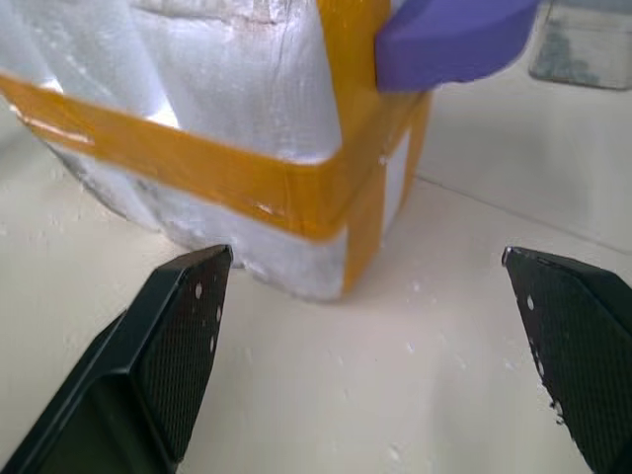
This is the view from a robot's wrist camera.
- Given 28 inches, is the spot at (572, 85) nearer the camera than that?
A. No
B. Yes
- B. Yes
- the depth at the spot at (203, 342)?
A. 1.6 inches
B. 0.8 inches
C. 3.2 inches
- C. 3.2 inches
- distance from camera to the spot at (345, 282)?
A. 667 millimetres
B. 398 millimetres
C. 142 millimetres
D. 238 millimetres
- D. 238 millimetres
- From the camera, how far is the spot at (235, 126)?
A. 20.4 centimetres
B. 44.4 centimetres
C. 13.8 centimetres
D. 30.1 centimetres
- C. 13.8 centimetres
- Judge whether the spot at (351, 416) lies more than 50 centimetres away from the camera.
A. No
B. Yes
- A. No
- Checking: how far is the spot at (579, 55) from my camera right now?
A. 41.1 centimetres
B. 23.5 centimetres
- A. 41.1 centimetres
